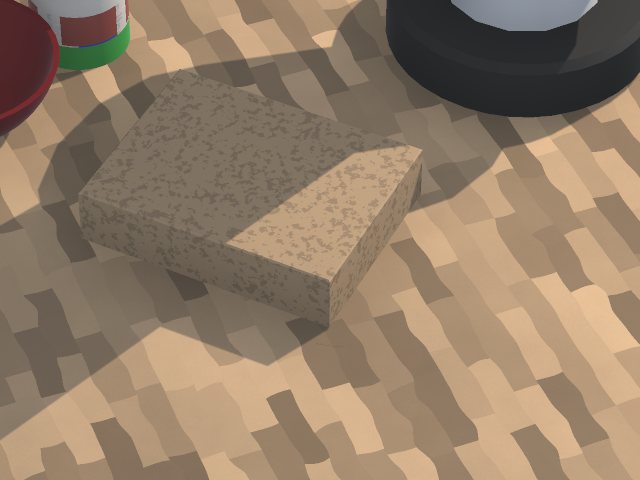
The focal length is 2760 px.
How far does the box at (x=252, y=196) lie from the point of view of this shot? Answer in metres.
Answer:
1.29
Range to the spot at pixel (x=428, y=89)? Answer in metres.
Answer:
1.39
Checking: how far is the spot at pixel (x=17, y=43) from my camera right now? Answer in metres.
Answer:
1.39
Tell me the distance from the viewpoint to the spot at pixel (x=186, y=346). Answer in metres.
Answer:
1.26
